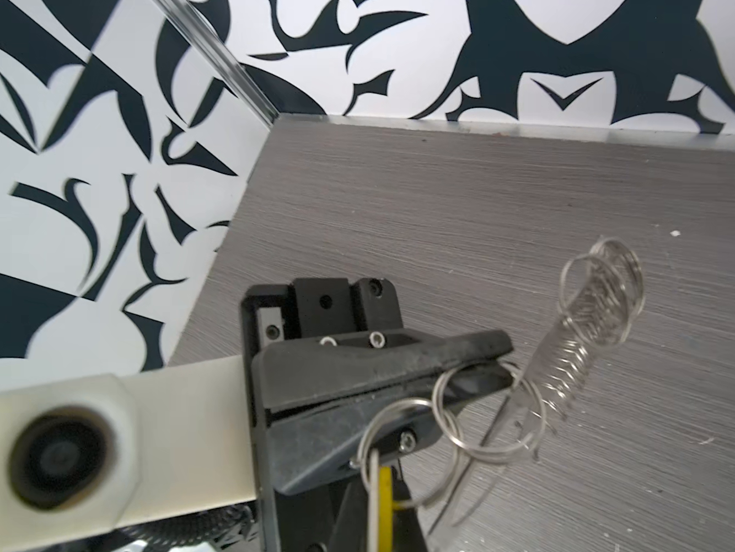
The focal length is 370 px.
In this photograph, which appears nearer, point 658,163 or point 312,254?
point 658,163

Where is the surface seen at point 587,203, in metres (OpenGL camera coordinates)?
(0.286, 0.087, -0.475)

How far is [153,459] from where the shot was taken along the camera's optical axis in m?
0.11

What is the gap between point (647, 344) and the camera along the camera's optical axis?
1.307 ft

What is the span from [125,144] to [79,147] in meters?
0.07

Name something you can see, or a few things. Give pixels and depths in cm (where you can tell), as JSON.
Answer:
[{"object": "keys", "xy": [386, 520], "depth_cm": 7.4}, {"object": "keyring", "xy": [491, 452]}, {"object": "link chain", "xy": [578, 324]}]

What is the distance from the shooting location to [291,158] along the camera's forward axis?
2.449 ft

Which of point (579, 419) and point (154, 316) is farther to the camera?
point (154, 316)

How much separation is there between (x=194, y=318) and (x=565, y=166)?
2.218 ft

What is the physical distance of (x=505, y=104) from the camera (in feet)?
1.82

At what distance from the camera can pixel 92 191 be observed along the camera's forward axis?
24.16 inches

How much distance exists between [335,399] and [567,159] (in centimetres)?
52.5

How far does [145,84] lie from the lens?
2.115 ft

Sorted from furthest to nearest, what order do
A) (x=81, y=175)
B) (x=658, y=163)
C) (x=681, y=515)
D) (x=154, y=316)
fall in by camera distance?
1. (x=154, y=316)
2. (x=81, y=175)
3. (x=658, y=163)
4. (x=681, y=515)

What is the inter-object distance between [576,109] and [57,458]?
0.61m

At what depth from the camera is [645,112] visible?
0.47 metres

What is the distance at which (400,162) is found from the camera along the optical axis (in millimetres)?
629

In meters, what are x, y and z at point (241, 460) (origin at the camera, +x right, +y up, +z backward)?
(-0.047, -0.065, -0.138)
